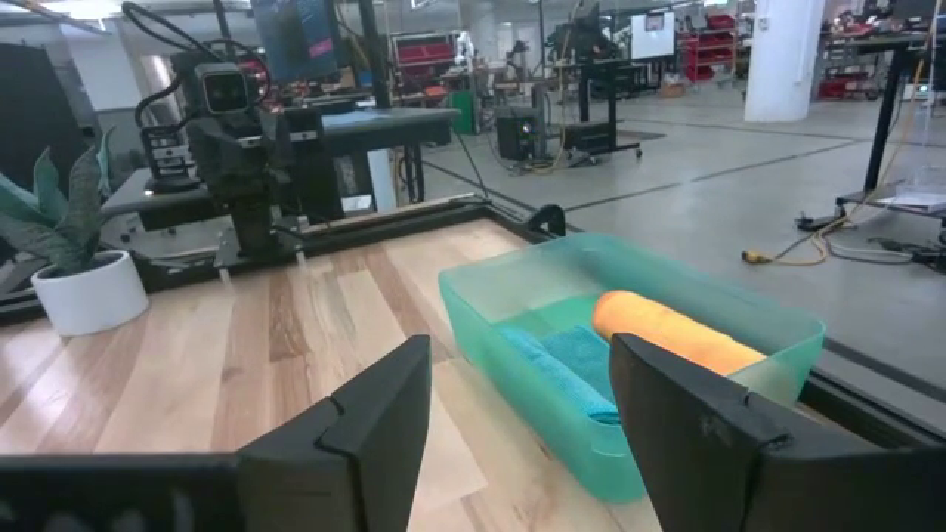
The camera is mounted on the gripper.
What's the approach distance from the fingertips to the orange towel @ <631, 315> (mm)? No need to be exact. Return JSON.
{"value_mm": 270}
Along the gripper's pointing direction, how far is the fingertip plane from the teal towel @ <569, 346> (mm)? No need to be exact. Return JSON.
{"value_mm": 288}
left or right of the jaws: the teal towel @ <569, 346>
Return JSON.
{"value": "right"}
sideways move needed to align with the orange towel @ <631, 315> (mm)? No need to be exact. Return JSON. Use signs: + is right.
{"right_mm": 122}
